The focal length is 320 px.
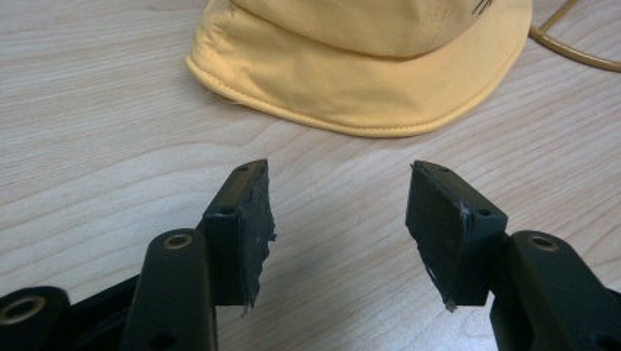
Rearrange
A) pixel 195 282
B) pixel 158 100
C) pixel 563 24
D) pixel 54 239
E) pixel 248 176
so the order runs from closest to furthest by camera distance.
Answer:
pixel 195 282
pixel 248 176
pixel 54 239
pixel 158 100
pixel 563 24

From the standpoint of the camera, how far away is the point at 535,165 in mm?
167

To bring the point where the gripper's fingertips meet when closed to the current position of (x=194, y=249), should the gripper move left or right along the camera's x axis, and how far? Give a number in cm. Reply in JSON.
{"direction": "left", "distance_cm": 3.4}

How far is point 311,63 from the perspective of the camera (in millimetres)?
143

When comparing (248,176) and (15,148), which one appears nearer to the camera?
(248,176)

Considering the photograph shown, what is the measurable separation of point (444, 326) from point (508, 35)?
6.72 inches

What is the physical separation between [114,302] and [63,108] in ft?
0.448

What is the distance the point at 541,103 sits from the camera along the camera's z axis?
0.187 metres

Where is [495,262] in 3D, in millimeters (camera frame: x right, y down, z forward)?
(43, 20, 74)

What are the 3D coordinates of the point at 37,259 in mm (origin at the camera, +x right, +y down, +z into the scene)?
(-109, 34, 126)

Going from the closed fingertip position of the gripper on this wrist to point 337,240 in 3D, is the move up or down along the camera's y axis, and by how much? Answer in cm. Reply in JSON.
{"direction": "down", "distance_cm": 2.1}

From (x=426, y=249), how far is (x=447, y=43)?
11.1 cm

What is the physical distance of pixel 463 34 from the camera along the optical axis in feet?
0.536

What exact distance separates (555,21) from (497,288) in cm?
23.3

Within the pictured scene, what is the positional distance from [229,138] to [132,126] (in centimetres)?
4.8

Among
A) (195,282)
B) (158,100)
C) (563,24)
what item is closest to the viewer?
(195,282)

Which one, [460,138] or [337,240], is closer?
[337,240]

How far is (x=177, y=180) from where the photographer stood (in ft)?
0.478

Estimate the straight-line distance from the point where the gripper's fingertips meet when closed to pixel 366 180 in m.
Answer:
0.045

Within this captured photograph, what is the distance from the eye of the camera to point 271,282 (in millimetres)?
131

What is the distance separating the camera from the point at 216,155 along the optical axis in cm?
15.3

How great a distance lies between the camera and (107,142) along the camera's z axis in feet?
0.494

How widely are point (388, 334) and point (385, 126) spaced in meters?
0.094

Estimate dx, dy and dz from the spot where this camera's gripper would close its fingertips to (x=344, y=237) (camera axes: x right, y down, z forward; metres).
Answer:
(0.006, 0.020, 0.028)

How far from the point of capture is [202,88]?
169mm

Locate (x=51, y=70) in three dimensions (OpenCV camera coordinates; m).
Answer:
(-0.135, -0.055, 0.165)

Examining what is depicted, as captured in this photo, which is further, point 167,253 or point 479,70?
point 479,70
